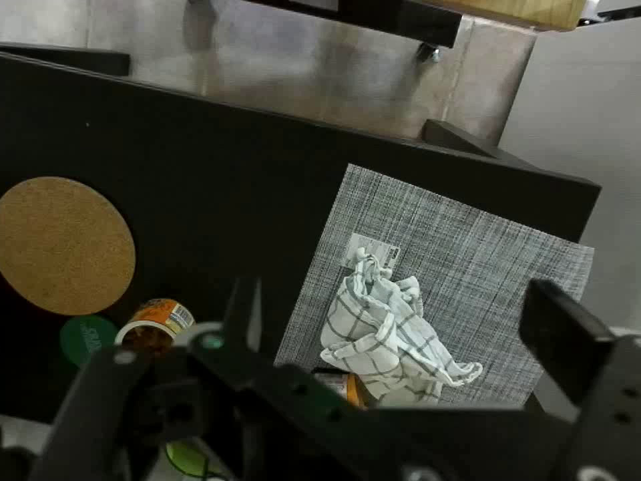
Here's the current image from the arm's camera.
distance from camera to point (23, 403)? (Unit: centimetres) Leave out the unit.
69.1
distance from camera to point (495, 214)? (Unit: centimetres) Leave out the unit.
57.2
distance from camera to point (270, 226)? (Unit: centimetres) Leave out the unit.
58.3
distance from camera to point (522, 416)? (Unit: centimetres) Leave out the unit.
9.6
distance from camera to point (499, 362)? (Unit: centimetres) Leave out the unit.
63.2
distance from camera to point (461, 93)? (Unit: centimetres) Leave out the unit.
141.4
